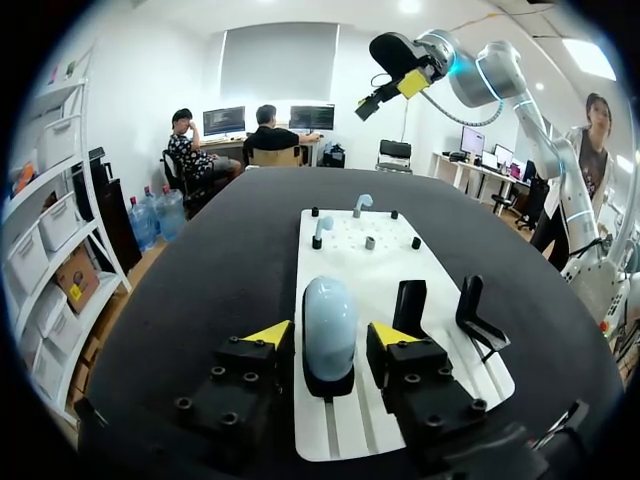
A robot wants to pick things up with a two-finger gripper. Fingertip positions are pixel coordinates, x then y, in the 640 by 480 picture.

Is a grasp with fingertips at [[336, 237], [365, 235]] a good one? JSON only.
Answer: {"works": false, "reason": "finger_hits_object"}

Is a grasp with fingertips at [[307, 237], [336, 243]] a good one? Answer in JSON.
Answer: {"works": true}

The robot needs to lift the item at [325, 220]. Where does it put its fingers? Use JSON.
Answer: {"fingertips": [[302, 243], [341, 236]]}

